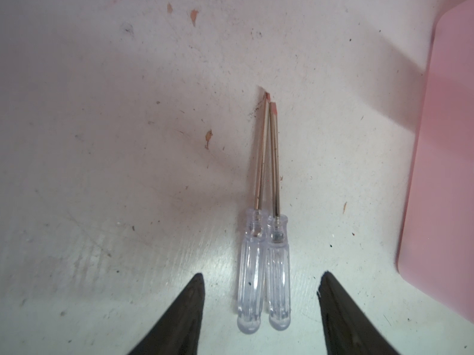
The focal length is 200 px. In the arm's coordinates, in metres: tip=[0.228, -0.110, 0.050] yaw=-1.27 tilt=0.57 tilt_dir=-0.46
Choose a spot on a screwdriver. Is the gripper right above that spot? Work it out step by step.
Screwdriver: at (277, 243)
Where the gripper would land: (232, 249)
Offset right in the picture ~ 0.026 m
Offset up in the picture ~ 0.006 m
Picture right, in the arm's axes = (cos(yaw), sin(yaw)) = (cos(-1.27), sin(-1.27)) = (0.296, -0.955)
Picture up, in the arm's axes = (-sin(yaw), cos(yaw)) = (0.955, 0.296)
Move = offset right * picture right + offset up * picture up = 0.026 * (0.296, -0.955) + 0.006 * (0.955, 0.296) = (0.013, -0.023) m
Goal = tip + move = (0.228, -0.110) + (0.013, -0.023) = (0.241, -0.133) m
Distance to move = sqrt(0.013**2 + (-0.023)**2) = 0.026 m
Lined up (within 0.02 m)? 0.026 >= 0.02, so no
